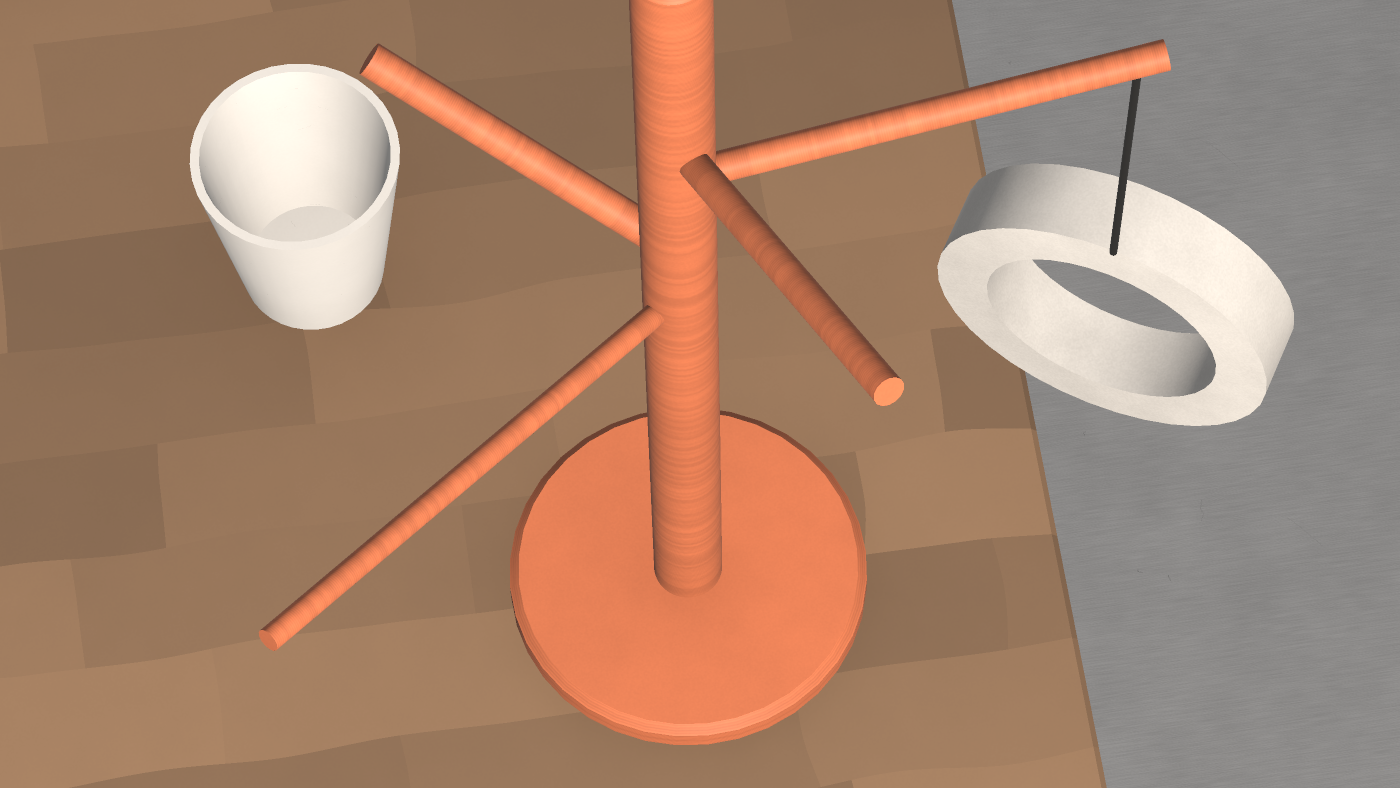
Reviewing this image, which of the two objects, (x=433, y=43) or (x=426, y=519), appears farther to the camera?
(x=433, y=43)

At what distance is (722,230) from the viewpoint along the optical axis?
1.809 meters

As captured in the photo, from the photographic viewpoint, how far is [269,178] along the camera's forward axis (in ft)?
5.871

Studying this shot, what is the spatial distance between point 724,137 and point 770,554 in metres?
0.163

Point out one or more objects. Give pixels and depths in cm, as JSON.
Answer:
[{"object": "cup", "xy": [299, 188], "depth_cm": 180.1}]

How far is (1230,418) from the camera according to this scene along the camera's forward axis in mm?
1661

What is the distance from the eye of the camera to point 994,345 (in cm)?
168.6

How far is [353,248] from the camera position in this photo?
5.689 feet

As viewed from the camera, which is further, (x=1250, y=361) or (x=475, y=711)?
(x=475, y=711)

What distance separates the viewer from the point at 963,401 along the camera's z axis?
1.781m

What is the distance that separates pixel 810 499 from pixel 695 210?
27.9 centimetres

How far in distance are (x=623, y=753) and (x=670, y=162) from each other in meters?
0.325

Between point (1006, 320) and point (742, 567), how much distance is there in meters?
0.135

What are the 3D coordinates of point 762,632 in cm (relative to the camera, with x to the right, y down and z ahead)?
(2.0, 7.8, 173.1)

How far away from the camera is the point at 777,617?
1.733 meters

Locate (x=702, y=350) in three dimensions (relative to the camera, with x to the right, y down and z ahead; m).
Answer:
(0.001, -0.013, 1.572)

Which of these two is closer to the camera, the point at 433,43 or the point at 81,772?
the point at 81,772

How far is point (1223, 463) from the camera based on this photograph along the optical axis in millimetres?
2653
